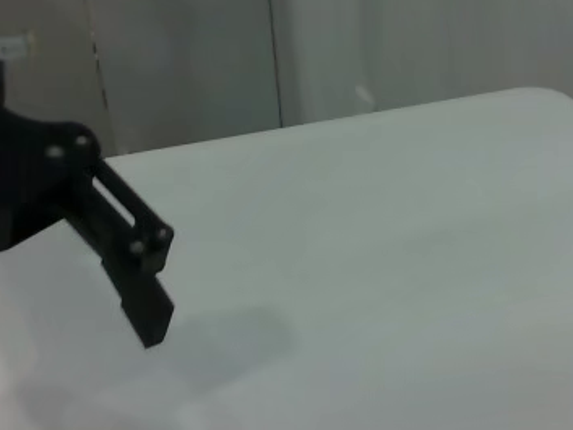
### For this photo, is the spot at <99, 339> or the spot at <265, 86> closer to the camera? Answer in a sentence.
The spot at <99, 339> is in front.

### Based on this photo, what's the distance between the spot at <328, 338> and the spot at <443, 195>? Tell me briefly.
About 17.1 cm, straight-line.

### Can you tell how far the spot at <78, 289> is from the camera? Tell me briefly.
Roughly 55.5 cm.

